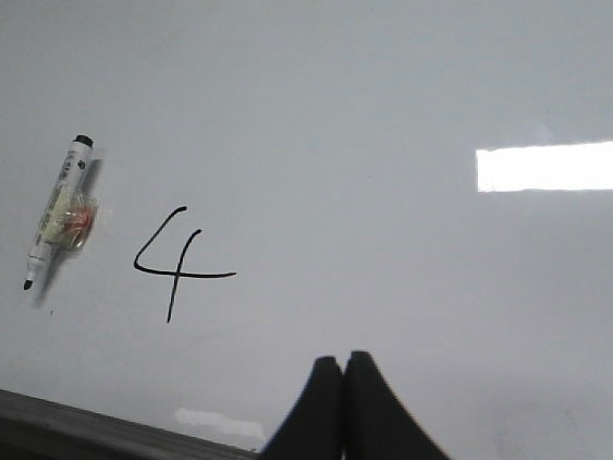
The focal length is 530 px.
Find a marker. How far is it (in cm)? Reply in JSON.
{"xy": [50, 228], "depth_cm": 43.5}
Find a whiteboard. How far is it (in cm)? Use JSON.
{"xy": [314, 130], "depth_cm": 38.3}
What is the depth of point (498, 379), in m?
0.28
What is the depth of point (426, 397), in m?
0.29
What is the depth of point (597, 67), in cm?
31.3
